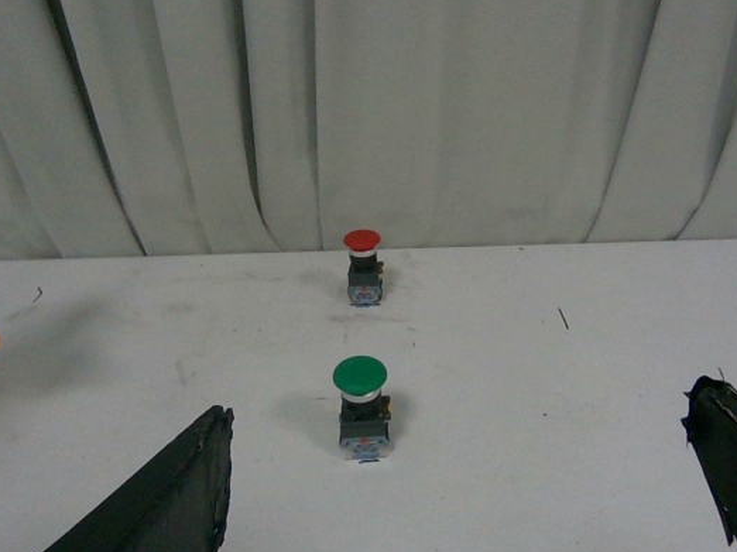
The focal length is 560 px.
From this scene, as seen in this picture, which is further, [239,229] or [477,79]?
[239,229]

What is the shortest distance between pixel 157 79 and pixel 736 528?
624 millimetres

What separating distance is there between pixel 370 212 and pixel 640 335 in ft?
1.069

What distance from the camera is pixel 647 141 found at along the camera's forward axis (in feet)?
1.969

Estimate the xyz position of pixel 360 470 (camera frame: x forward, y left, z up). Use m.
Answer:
(0.413, 0.006, -0.144)

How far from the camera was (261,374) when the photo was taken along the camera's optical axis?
0.516 meters

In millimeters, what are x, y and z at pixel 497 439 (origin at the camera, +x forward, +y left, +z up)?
(431, -100, -127)

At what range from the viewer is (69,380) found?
52.5cm

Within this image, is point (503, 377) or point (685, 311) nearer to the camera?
point (503, 377)

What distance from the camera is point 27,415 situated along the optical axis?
19.18 inches

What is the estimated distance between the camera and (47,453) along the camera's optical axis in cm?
44.7

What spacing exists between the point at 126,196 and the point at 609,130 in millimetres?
555

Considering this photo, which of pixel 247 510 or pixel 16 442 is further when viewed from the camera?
pixel 16 442

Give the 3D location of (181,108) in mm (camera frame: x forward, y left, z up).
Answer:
(593, 194, 175)

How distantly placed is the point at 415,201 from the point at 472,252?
9.8cm

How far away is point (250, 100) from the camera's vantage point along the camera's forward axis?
59.4cm

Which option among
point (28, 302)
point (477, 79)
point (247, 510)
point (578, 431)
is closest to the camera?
point (247, 510)

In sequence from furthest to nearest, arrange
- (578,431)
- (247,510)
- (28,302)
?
(28,302)
(578,431)
(247,510)

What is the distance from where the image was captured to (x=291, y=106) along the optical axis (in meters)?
0.593

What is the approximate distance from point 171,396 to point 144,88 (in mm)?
321

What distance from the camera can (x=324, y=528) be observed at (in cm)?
37.3

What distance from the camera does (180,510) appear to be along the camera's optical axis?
8.0 cm

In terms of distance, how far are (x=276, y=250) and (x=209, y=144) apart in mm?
158
